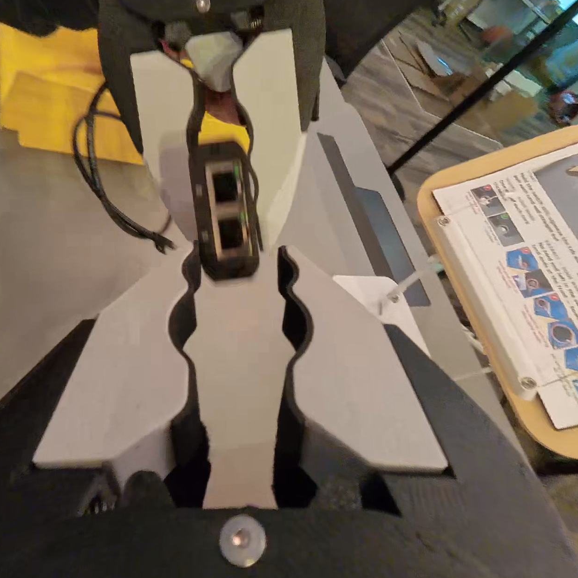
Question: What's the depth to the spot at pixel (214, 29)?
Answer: 16.0 cm

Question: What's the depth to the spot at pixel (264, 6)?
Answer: 15.0 cm

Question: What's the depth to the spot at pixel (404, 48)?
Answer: 394.8 cm

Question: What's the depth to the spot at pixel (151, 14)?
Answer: 14.4 cm

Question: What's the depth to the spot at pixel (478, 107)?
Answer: 385.9 cm

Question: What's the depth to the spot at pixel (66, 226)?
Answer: 37.2 cm

